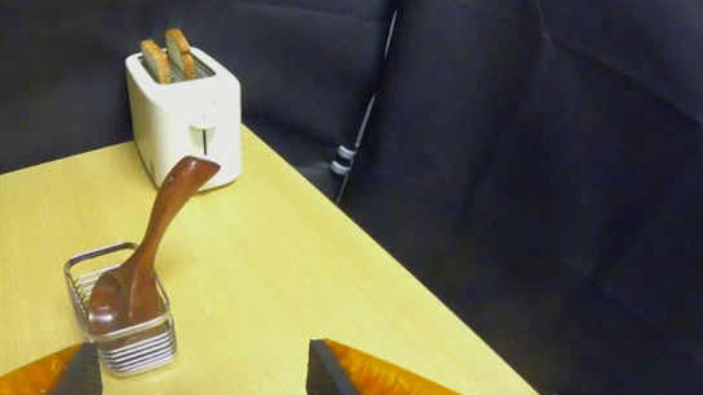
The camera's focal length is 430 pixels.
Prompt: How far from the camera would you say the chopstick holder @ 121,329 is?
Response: I'd say 26.9cm.

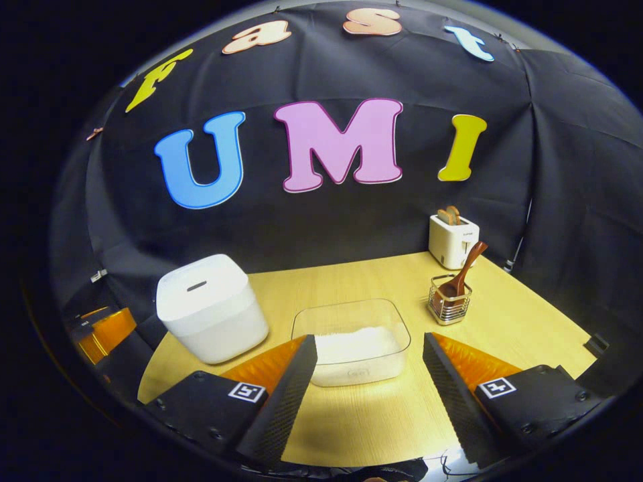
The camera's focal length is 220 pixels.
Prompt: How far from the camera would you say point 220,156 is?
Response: I'd say 51.5cm.

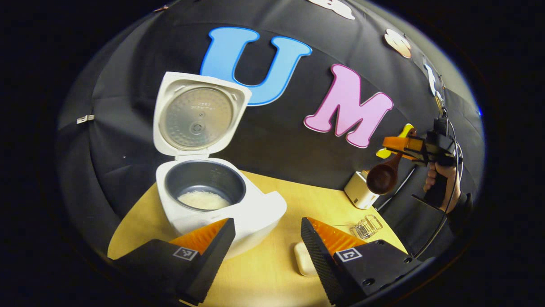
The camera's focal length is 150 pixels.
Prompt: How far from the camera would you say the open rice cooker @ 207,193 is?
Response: I'd say 40.3cm.

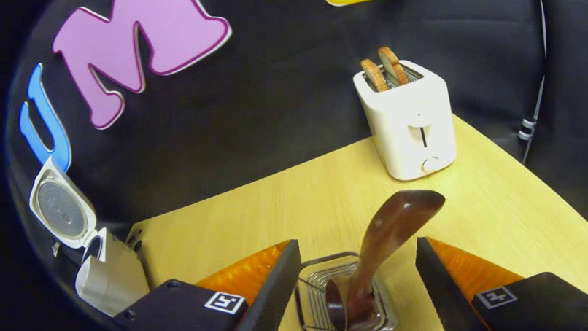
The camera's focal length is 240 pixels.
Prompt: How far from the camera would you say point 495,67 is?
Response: I'd say 32.1cm.

